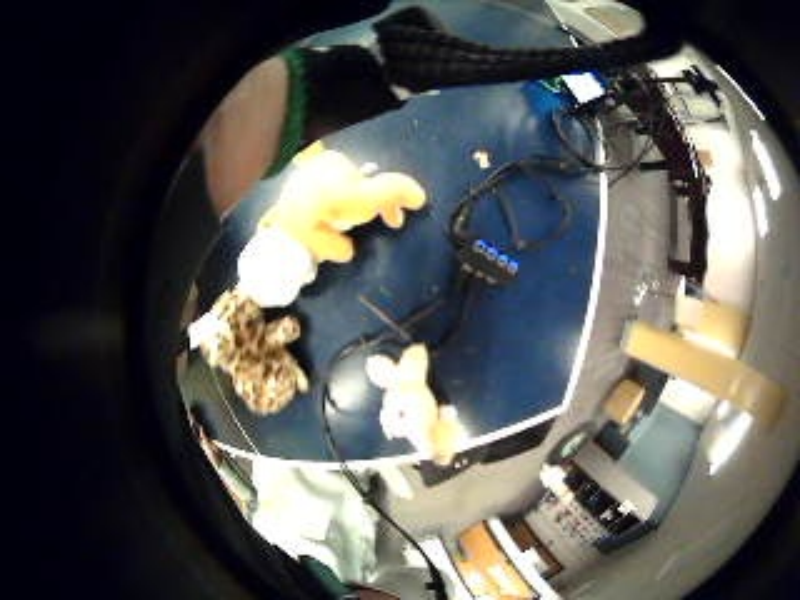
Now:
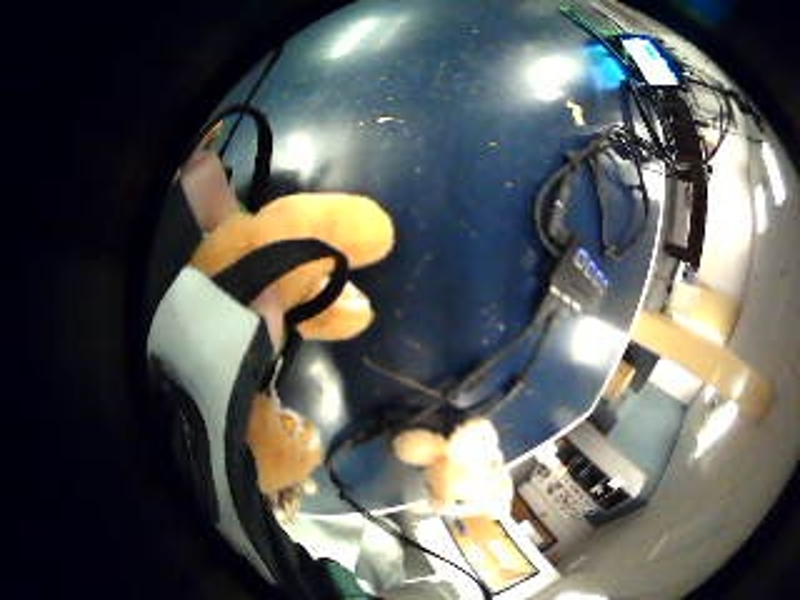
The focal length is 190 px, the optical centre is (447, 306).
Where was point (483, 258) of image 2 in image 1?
[419, 249]
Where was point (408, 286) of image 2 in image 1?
[383, 260]
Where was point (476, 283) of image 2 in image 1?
[416, 261]
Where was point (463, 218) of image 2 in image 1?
[408, 231]
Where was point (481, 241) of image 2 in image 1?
[417, 241]
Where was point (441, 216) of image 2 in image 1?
[397, 230]
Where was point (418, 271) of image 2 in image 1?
[388, 254]
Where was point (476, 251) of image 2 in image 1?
[415, 245]
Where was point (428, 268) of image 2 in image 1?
[392, 253]
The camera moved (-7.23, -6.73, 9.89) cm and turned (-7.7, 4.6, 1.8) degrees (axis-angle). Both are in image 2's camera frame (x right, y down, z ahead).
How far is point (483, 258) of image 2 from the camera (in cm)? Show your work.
Match in image 1: (419, 249)
Lens distortion: small
With the camera's turn undone = (419, 249) rotated by (7.7, -4.6, -1.8) degrees = (399, 220)
Disparity in x = 399 - 483 = -84 px
Pixels from centre = 399 - 447 = -48 px
Depth = (focal length * move right - pixels from centre * move ahead) / disparity = (190 * (-7.23) - (-48) * 9.89) / (-84) = (-1373.7 - (-474.72)) / (-84) = -898.98 / (-84) = 10.7 cm
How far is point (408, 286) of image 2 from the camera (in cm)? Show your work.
Match in image 1: (383, 260)
Lens distortion: small
With the camera's turn undone = (383, 260) rotated by (7.7, -4.6, -1.8) degrees = (360, 232)
Disparity in y = 232 - 286 = -54 px
Pixels from centre = 232 - 306 = -74 px
Depth = (focal length * move down - pixels from centre * move ahead) / disparity = (190 * (-6.73) - (-74) * 9.89) / (-54) = (-1278.7 - (-731.86)) / (-54) = -546.84 / (-54) = 10.1 cm
